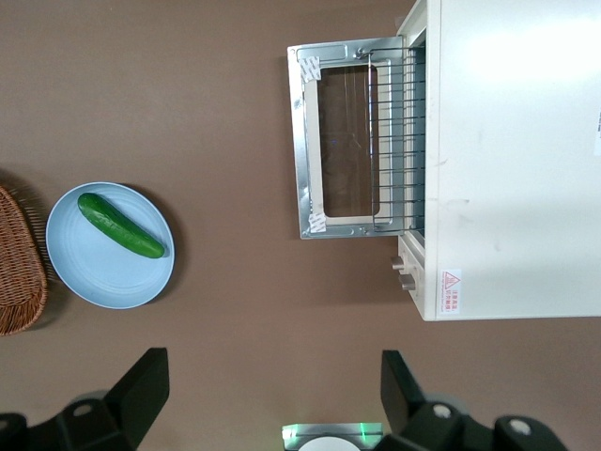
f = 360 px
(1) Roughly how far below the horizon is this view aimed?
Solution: around 76 degrees
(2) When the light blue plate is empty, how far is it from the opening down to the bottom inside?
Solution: around 19 millimeters
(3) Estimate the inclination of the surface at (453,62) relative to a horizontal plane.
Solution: around 3 degrees
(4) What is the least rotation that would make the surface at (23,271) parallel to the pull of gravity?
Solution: around 84 degrees
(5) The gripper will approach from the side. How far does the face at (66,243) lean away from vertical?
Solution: around 64 degrees
